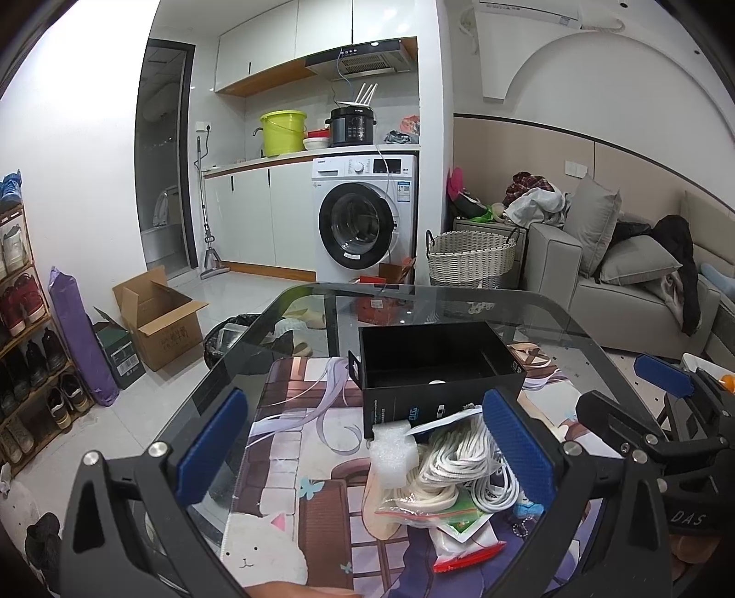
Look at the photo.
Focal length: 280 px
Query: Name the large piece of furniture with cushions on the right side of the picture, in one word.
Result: Sofa
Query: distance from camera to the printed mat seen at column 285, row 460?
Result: 25.3cm, roughly.
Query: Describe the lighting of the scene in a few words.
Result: Bright, even indoor lighting
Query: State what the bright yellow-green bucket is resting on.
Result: The bucket is on the kitchen counter.
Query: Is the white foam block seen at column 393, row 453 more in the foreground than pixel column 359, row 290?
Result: yep
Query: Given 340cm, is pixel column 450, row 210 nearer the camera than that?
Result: yep
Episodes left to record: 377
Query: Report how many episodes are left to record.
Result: There are 377 episodes left to record.
